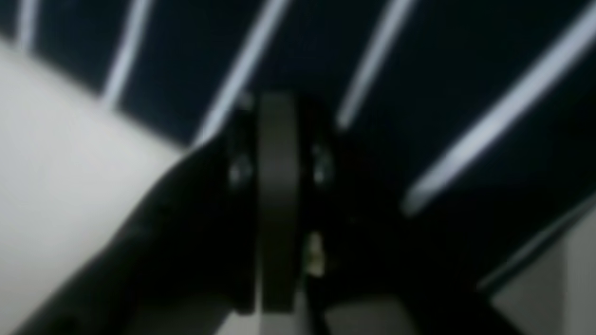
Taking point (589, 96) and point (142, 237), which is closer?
point (142, 237)

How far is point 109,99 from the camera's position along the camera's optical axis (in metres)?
0.15

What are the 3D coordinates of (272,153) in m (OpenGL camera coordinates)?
(-0.005, 0.003, -0.096)

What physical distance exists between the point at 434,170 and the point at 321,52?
4.5 centimetres

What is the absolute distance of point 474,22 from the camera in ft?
0.43

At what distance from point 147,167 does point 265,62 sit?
0.05 metres

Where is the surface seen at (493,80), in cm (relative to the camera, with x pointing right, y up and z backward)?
(5.0, 2.2, -13.4)

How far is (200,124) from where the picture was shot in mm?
152

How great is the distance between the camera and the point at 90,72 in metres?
0.15

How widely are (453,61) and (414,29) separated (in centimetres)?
1.3

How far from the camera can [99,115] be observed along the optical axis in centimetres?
15.7

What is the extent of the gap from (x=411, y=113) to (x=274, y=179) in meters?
0.06

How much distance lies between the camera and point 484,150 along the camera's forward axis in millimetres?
139

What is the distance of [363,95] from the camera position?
14.1 centimetres

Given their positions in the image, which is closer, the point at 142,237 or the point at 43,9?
the point at 142,237

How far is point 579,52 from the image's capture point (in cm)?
12.8

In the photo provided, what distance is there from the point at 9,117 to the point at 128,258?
118 mm

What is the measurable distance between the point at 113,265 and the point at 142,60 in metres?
0.09

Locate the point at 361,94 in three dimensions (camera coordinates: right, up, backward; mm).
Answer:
(17, 20, -141)

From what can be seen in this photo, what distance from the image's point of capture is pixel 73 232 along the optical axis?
0.563 feet

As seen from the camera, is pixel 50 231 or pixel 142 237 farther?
pixel 50 231
